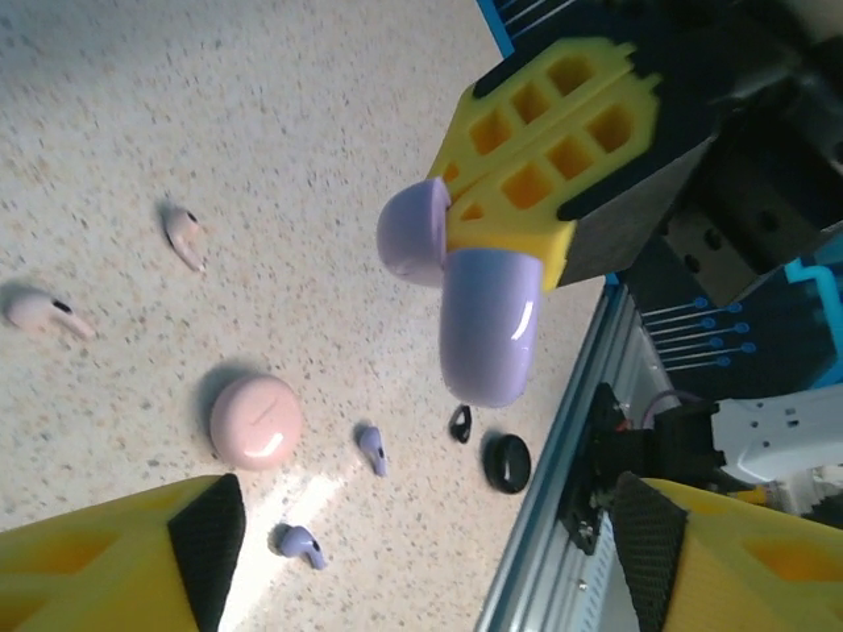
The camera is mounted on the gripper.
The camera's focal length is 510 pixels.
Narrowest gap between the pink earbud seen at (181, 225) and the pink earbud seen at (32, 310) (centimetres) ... 5.8 centimeters
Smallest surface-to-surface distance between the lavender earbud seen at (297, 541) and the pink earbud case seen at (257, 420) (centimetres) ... 3.9 centimeters
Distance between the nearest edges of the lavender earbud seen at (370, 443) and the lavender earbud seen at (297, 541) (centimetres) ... 6.3 centimeters
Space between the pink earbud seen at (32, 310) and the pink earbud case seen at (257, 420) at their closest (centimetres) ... 6.1 centimeters
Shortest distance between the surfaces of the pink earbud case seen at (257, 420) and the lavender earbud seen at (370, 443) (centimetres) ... 5.9 centimeters
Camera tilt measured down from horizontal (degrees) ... 40 degrees
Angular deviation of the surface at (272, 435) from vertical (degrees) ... 86 degrees
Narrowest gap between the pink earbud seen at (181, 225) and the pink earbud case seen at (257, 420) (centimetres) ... 6.0 centimeters
